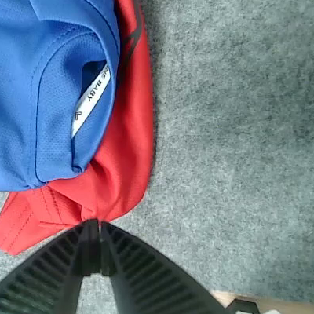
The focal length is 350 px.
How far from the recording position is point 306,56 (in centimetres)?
21.1

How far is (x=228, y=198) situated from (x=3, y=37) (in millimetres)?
155

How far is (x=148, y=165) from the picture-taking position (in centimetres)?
21.4

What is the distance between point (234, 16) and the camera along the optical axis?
0.695ft

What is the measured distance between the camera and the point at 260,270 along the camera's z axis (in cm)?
22.6

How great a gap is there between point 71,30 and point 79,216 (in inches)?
4.13

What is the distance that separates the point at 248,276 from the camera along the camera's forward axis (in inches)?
8.93

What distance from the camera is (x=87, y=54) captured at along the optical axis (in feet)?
0.593

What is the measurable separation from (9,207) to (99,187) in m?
0.087

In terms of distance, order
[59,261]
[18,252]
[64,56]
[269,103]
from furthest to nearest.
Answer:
[18,252] > [269,103] > [64,56] > [59,261]

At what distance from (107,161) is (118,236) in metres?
0.075

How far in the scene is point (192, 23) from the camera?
0.214m

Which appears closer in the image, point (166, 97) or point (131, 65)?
point (131, 65)

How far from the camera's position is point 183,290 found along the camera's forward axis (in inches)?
3.60

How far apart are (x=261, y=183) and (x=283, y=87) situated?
0.187 feet

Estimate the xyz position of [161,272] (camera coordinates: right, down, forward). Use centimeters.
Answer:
(0.1, 3.2, 9.9)

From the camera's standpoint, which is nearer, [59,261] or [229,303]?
[59,261]

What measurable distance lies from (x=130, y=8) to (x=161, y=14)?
0.037 metres

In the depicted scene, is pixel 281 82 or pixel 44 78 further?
pixel 281 82

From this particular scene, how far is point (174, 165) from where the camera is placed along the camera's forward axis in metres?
0.223

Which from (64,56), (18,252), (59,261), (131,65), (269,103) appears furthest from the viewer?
(18,252)

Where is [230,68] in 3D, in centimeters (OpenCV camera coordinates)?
(4.2, -5.2, 21.5)

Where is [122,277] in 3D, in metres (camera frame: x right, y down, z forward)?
(-0.009, 0.033, 0.097)
